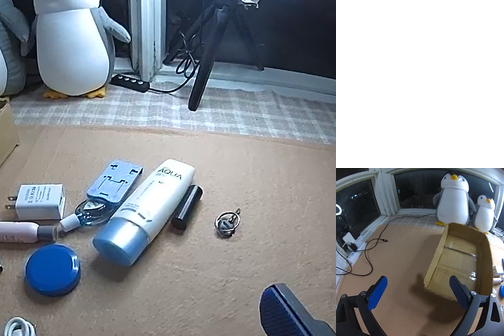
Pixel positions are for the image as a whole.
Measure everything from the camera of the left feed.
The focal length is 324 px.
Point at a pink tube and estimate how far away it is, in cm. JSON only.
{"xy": [13, 233], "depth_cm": 30.3}
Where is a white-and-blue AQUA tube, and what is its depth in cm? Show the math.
Location: (146, 213)
Opposite edges: (128, 196), (164, 226)
Span in pixels = sqrt((164 - 128)**2 + (226 - 196)**2) = 47 px
Real span ~ 4.6 cm
Depth = focal length * real span / span in pixels = 324 * 4.6 / 47 = 31.7 cm
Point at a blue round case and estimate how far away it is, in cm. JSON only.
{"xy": [51, 270], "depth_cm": 27.6}
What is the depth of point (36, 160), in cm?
40.6
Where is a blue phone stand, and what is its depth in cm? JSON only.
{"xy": [112, 183], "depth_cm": 34.4}
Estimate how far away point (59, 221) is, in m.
0.33
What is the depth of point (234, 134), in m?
0.43
